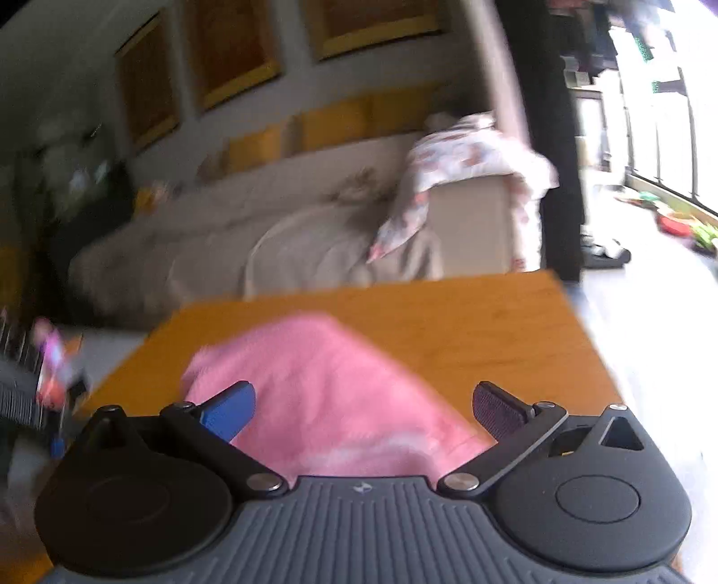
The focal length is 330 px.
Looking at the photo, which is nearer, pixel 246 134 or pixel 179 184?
pixel 246 134

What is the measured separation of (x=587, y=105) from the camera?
2.492 m

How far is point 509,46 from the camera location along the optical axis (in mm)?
848

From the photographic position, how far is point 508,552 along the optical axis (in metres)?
0.039

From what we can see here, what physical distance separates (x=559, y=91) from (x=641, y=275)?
38.41 inches

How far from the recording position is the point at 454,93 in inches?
45.71

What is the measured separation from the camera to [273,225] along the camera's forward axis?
1.315 m

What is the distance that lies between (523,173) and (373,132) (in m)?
0.968

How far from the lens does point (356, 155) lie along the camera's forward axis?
1.440 meters

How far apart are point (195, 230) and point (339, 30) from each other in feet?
4.713

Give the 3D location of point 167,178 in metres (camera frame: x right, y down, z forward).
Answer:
(-1.450, -0.947, 2.067)

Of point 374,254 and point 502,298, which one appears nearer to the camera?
point 502,298

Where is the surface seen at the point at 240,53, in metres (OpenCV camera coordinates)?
(-0.725, -1.507, 1.491)

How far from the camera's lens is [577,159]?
3.382 ft

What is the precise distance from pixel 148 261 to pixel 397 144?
4.587ft

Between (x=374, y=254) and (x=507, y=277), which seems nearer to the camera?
(x=507, y=277)

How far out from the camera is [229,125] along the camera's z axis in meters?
1.748

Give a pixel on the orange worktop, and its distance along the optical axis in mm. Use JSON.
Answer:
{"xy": [494, 324], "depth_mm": 315}
